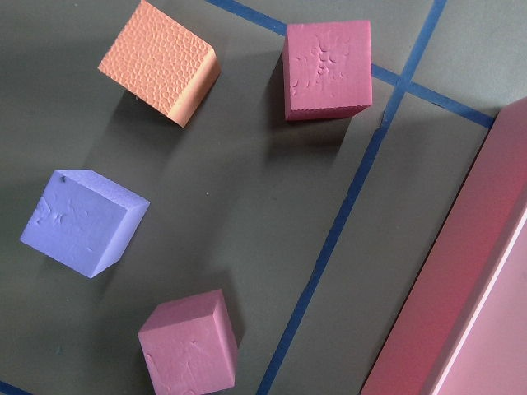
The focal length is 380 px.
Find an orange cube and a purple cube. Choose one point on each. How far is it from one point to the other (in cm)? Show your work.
Orange cube: pixel (158, 59), depth ≈ 27.2 cm
Purple cube: pixel (86, 217), depth ≈ 28.0 cm
Offset in the image plane ≈ 12.6 cm
Depth offset = 28.0 - 27.2 = 0.8 cm
Total distance = √(offset in the image plane² + depth offset²) = √(12.6² + 0.8²) = 12.6 cm
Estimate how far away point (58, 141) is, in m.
0.33
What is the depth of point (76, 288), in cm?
34.1
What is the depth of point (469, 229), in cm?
29.9
